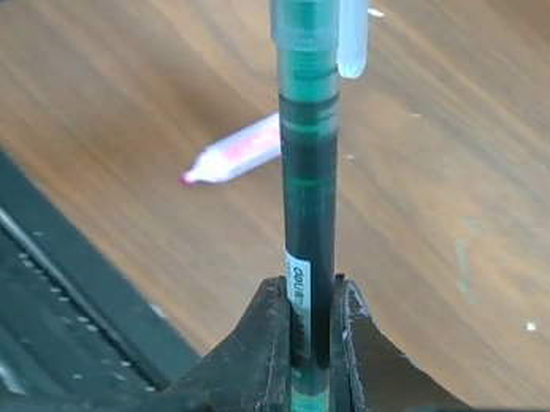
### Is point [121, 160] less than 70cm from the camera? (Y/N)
Y

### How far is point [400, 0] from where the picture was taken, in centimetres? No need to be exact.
Approximately 37cm.

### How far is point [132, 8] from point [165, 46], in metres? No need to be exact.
Close to 0.03m.

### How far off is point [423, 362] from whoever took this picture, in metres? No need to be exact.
Estimated at 0.38m.

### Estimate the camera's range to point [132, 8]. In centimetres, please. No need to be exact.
Depth: 39cm.

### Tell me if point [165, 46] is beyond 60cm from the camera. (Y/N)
N

